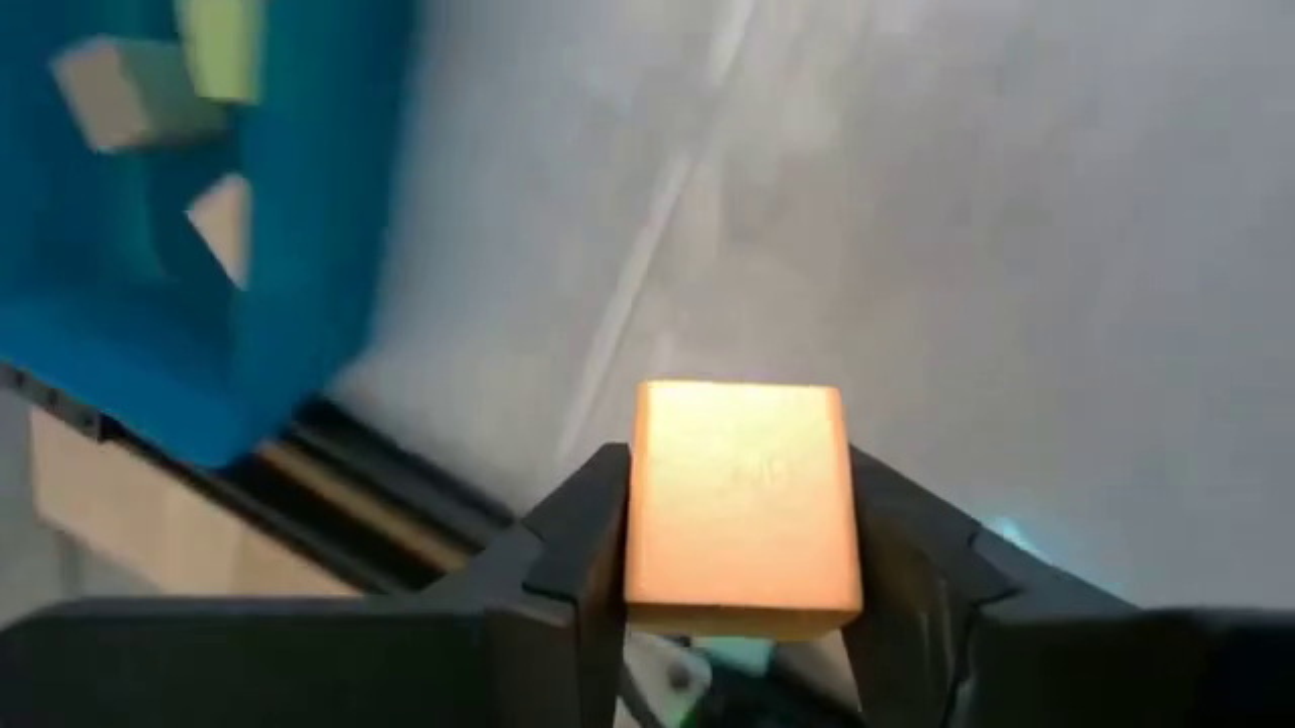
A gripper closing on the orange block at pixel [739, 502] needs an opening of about 2.8 centimetres.
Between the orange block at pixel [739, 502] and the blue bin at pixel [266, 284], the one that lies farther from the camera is the blue bin.
